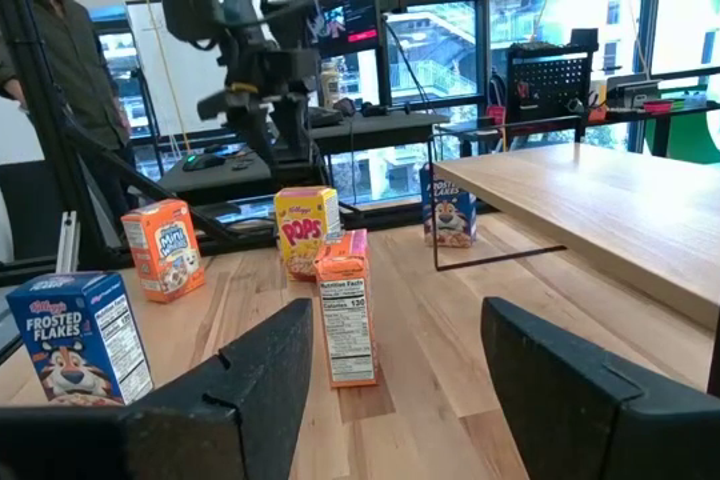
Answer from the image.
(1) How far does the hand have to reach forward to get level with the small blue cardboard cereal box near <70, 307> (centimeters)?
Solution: 19.8 centimeters
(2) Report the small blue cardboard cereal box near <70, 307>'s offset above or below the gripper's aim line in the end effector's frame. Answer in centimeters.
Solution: 11.1 centimeters down
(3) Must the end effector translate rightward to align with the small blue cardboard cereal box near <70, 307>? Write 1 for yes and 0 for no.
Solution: 0
